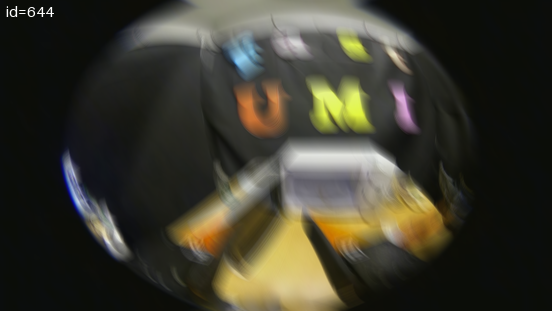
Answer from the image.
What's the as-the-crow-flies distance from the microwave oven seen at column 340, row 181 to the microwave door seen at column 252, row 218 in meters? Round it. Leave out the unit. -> 0.49
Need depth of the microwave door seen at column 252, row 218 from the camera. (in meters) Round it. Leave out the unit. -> 0.28
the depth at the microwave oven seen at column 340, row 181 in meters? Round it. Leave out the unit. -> 0.60
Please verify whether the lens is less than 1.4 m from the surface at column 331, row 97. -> Yes
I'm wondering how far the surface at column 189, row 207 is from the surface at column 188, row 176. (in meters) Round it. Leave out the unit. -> 0.27
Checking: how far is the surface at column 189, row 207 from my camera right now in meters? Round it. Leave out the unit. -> 0.76
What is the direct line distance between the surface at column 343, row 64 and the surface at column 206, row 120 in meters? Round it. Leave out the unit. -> 1.00
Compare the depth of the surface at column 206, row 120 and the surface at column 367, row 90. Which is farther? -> surface at column 206, row 120
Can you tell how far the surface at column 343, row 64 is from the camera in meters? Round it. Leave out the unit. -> 0.59
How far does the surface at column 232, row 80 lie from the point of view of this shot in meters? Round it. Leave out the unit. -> 0.76
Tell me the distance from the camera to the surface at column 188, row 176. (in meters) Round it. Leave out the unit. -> 0.75
